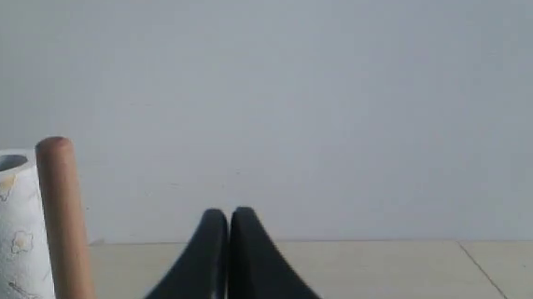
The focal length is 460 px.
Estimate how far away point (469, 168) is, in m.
0.713
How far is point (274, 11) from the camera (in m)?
0.644
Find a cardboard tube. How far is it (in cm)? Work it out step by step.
Pixel: (54, 152)
Edge pixels: (49, 247), (87, 241)
Apparent size = √((87 - 49)² + (247 - 241)²) = 38 px
Actual size ≈ 2.6 cm
Distance = focal length · actual size / apparent size = 460 · 2.6 / 38 = 31.5 cm
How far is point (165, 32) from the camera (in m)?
0.657
